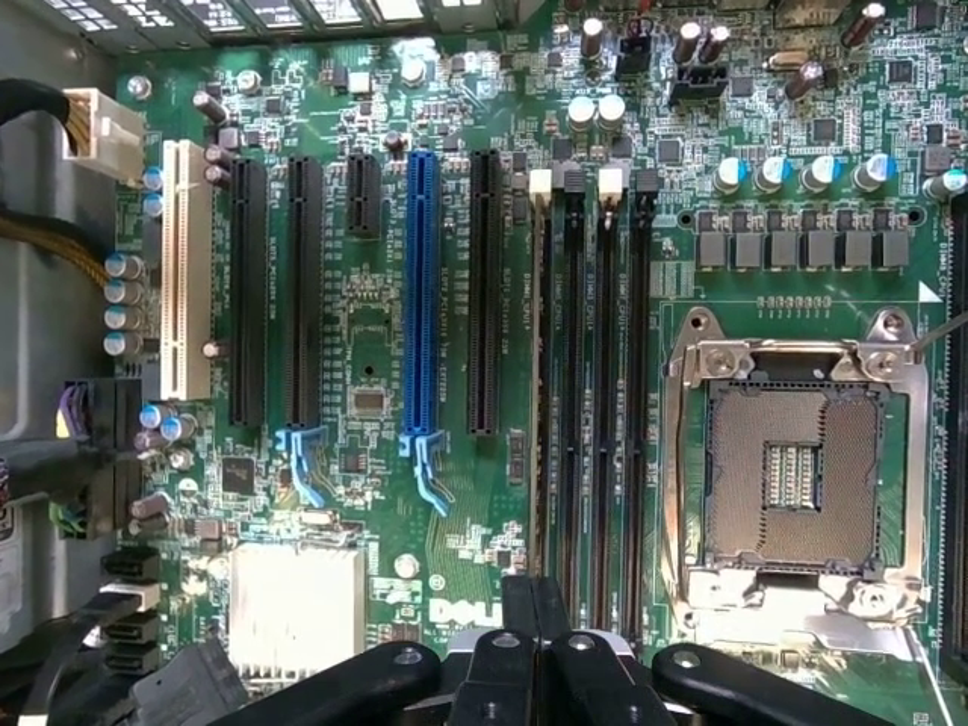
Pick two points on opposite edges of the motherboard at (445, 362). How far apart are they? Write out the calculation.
True span: about 27.4 cm
Edges: (118, 362), (949, 362)
Apparent span = 949 - 118 = 831 px
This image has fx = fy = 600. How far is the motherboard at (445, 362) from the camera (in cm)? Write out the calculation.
Depth = focal length * true span / apparent span = 600 * 27.4 / 831 = 19.8 cm
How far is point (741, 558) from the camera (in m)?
0.18
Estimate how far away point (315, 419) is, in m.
0.20
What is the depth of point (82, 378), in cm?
18.9
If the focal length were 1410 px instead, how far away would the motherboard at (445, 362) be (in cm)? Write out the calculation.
Depth = focal length * true span / apparent span = 1410 * 27.4 / 831 = 46.5 cm
